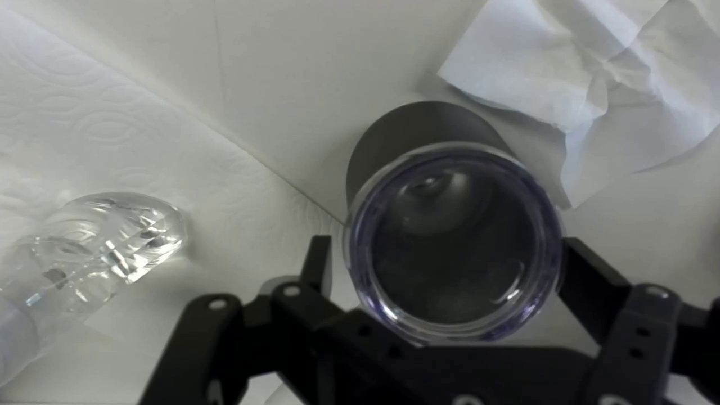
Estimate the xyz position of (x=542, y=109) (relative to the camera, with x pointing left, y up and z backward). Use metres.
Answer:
(-0.100, 0.053, -0.231)

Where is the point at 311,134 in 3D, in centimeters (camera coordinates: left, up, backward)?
(3.2, 4.4, -25.8)

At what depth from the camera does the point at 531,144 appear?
256 millimetres

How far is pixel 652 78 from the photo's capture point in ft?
0.76

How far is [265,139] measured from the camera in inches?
10.22

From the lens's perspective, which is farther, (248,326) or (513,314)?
(513,314)

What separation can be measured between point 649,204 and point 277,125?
25.1 cm

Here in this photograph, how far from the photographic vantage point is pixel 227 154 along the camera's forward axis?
0.26m

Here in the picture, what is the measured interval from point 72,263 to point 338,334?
0.19 m

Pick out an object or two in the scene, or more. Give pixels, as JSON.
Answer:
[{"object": "translucent lid", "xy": [450, 264]}]

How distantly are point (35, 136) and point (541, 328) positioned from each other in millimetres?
372

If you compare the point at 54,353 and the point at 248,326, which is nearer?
the point at 248,326

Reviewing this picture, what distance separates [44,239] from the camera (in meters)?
0.21

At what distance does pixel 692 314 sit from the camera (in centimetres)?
11.4

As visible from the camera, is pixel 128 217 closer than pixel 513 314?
No

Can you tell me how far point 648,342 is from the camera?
88mm

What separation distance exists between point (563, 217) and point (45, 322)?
0.30 metres

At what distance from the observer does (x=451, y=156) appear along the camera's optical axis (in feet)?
0.51
